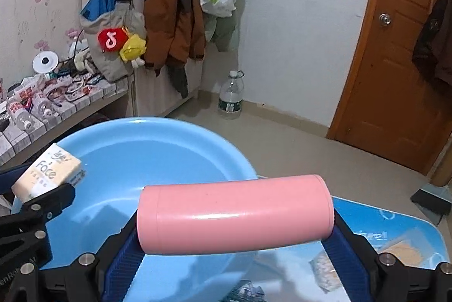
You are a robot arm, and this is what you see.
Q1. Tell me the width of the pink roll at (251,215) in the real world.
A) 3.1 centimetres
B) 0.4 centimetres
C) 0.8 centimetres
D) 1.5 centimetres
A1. A)

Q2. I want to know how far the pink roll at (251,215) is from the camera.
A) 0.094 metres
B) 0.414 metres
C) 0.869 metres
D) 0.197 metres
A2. A)

